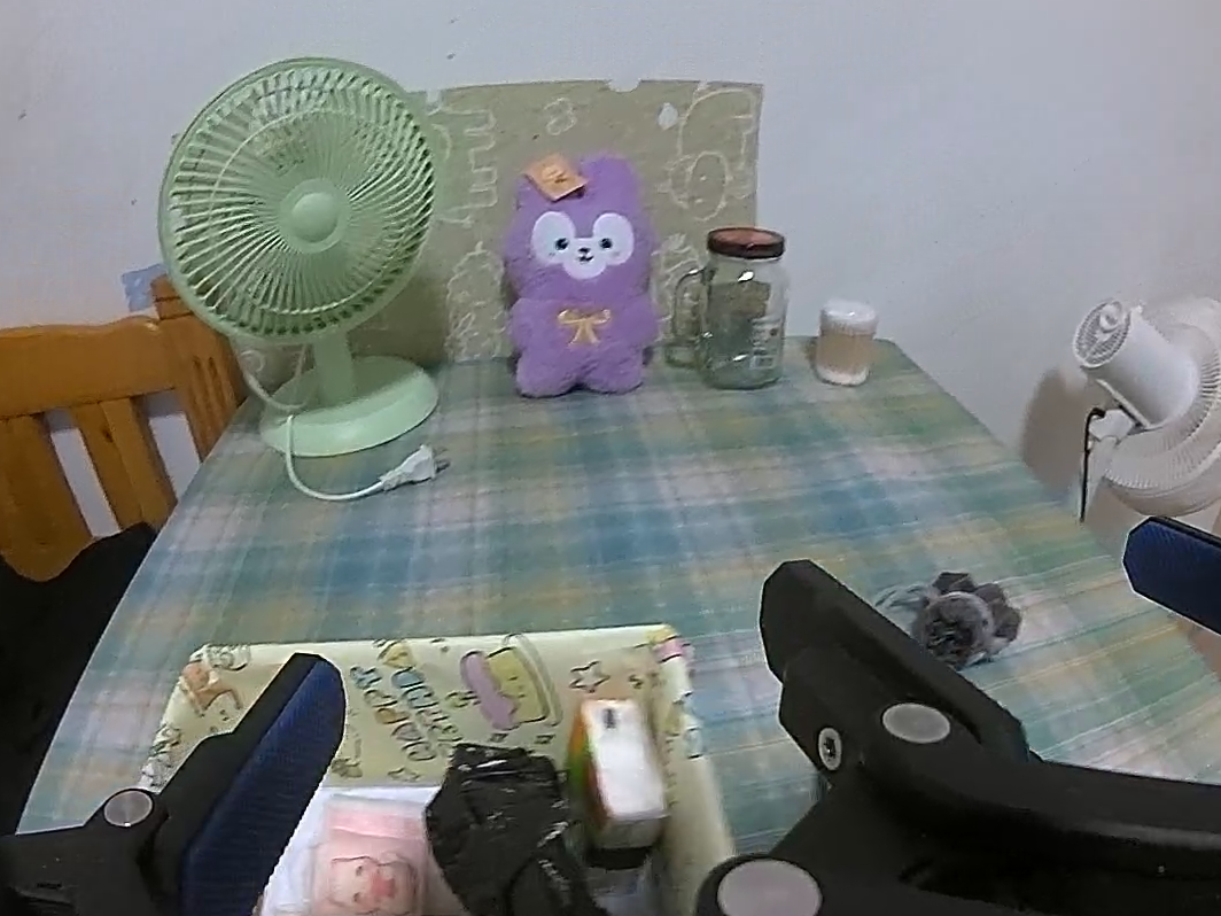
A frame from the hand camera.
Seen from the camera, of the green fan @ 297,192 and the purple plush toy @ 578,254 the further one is the purple plush toy.
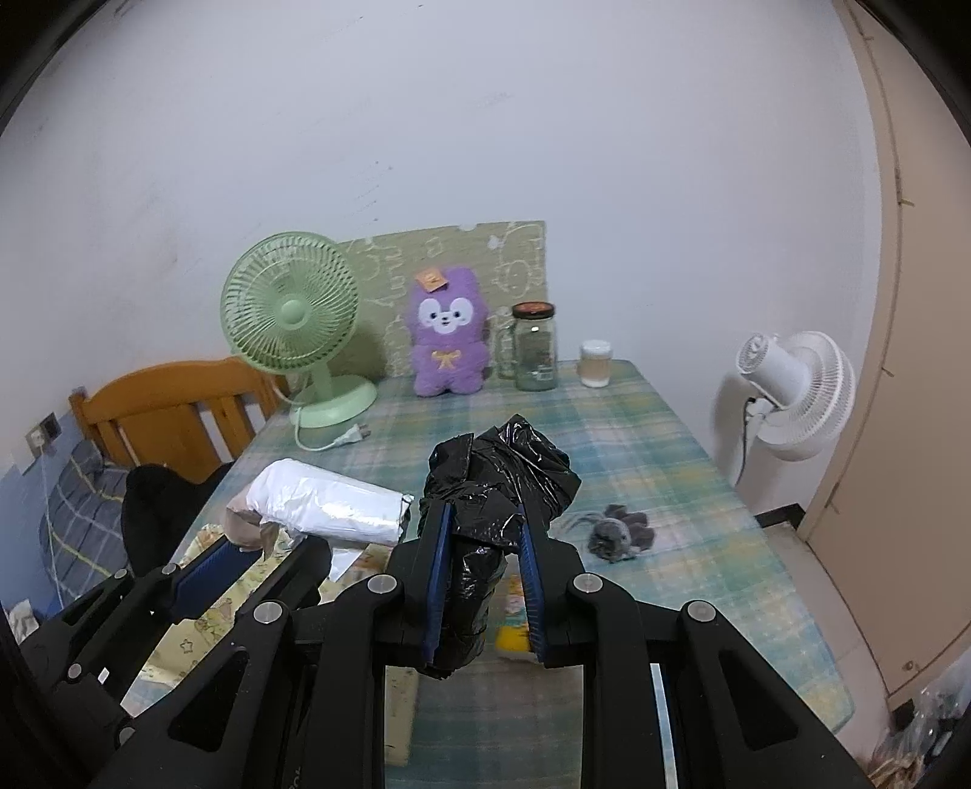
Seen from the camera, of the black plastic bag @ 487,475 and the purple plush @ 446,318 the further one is the purple plush.
